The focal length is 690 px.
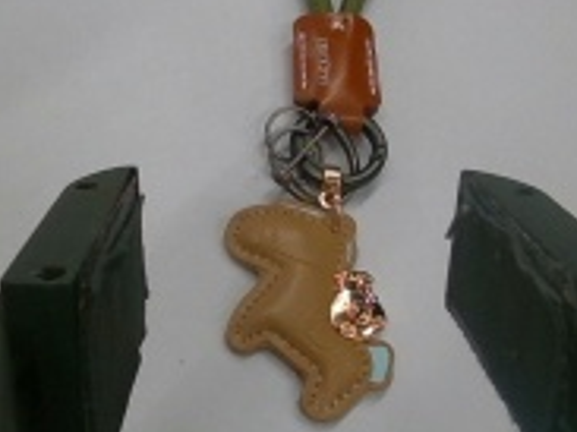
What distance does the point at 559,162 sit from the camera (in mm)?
223

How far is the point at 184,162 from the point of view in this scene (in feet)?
0.621

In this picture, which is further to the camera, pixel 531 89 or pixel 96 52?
pixel 531 89

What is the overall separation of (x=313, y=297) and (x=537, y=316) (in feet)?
0.294

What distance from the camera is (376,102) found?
0.203 m

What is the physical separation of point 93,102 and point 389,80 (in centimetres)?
9.3

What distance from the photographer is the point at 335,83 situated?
20.0 centimetres

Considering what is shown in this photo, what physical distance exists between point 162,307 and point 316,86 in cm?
7.8

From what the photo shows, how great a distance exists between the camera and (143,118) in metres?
0.193

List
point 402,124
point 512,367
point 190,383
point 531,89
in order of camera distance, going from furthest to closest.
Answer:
1. point 531,89
2. point 402,124
3. point 190,383
4. point 512,367

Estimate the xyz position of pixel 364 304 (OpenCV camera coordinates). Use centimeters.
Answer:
(1.9, 2.3, 17.6)

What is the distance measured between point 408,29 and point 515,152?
2.15 inches

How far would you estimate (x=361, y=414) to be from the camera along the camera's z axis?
16.9 cm

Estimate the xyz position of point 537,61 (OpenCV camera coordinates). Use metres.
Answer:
(0.086, -0.053, 0.241)

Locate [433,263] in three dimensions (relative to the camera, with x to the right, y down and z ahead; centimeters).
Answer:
(4.0, 1.3, 19.4)

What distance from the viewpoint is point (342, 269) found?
17.9 centimetres

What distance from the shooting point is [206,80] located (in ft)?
0.669

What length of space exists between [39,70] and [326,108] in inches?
3.23

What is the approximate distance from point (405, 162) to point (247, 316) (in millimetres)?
72

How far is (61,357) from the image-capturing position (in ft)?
0.248

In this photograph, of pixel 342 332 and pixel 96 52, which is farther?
pixel 96 52

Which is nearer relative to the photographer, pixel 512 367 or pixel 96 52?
pixel 512 367

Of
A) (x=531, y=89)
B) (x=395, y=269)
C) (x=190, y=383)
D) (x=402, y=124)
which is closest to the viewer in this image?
(x=190, y=383)
